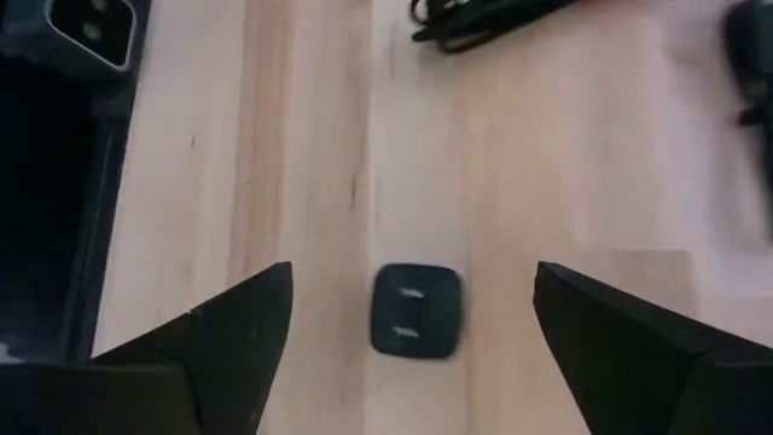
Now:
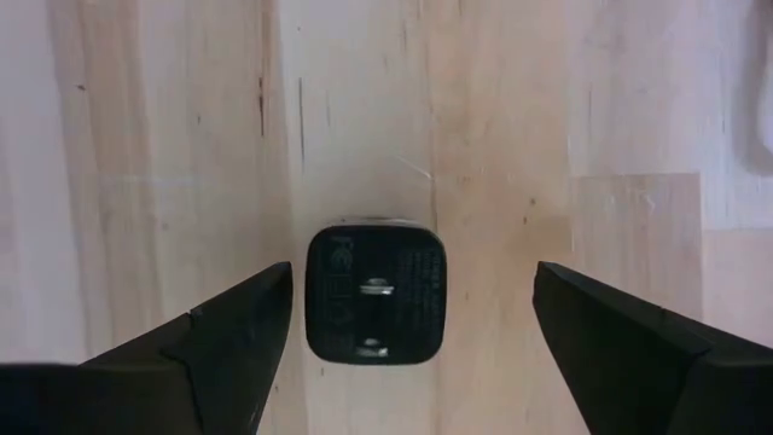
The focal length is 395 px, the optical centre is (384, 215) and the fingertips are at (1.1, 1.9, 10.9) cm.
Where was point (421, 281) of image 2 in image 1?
[447, 297]
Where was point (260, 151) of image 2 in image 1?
[350, 219]
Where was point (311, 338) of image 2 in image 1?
[373, 338]
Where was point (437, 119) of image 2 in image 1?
[472, 208]
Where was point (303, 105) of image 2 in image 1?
[381, 193]
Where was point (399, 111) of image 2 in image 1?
[445, 201]
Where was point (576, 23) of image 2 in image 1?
[574, 146]
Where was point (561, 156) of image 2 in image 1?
[566, 235]
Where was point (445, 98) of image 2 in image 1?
[477, 195]
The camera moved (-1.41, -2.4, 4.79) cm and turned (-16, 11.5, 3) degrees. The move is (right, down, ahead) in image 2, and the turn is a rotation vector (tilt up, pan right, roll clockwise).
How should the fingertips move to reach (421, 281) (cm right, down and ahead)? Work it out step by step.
In image 1: (447, 297)
Lens distortion: small
With the camera's turn undone = (447, 297) rotated by (16, -11.5, -3) degrees = (368, 184)
Parallax in y = 184 - 281 = -97 px
Pixels from centre = 184 - 215 = -31 px
Depth = (focal length · move down - pixels from centre · move ahead) / parallax = (395 · (-2.4) - (-31) · 4.79) / (-97) = (-948 - (-148.49)) / (-97) = -799.51 / (-97) = 8.2 cm
Right of the camera = (x - centre x) · depth / focal length = (421 - 384) · 8.2 / 395 = 0.8 cm
Down from the camera = (y - centre y) · depth / focal length = (281 - 215) · 8.2 / 395 = 1.4 cm
Offset = (right, down, depth) - fingertips = (0.8, 1.4, 8.2) - (1.1, 1.9, 10.9) = (-0.3, -0.5, -2.7) cm
Is that point where the fingertips would close? maybe
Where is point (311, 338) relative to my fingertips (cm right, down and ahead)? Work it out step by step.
In image 1: (373, 338)
Lens distortion: small
With the camera's turn undone = (373, 338) rotated by (16, -11.5, -3) degrees = (298, 228)
Parallax in y = 228 - 338 = -110 px
Pixels from centre = 228 - 215 = 13 px
Depth = (focal length · move down - pixels from centre · move ahead) / parallax = (395 · (-2.4) - 13 · 4.79) / (-110) = (-948 - 62.27) / (-110) = -1010.27 / (-110) = 9.2 cm
Right of the camera = (x - centre x) · depth / focal length = (311 - 384) · 9.2 / 395 = -1.7 cm
Down from the camera = (y - centre y) · depth / focal length = (338 - 215) · 9.2 / 395 = 2.9 cm
Offset = (right, down, depth) - fingertips = (-1.7, 2.9, 9.2) - (1.1, 1.9, 10.9) = (-2.8, 1.0, -1.7) cm
Is that point where the fingertips would close? maybe
